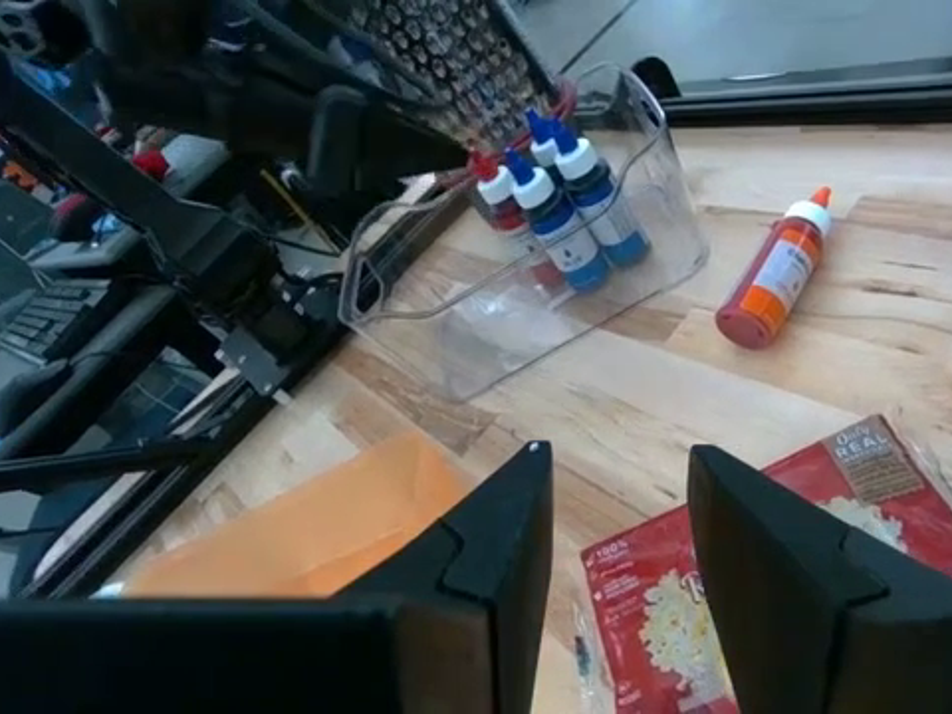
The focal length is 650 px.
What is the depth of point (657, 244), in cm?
49.9
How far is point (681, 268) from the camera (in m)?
0.47
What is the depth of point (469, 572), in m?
0.06
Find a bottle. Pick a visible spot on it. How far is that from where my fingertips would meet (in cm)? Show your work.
Where the fingertips would meet: pixel (627, 470), depth ≈ 10.9 cm
Bottle: pixel (752, 316), depth ≈ 36.2 cm
Ahead = object depth - fingertip depth = 36.2 - 10.9 = 25.3 cm
Right of the fingertips ≈ 9.4 cm
Down from the fingertips ≈ -4.3 cm
Distance = √(ahead² + right² + down²) = √(25.3² + 9.4² + (-4.3)²) = 27.3 cm
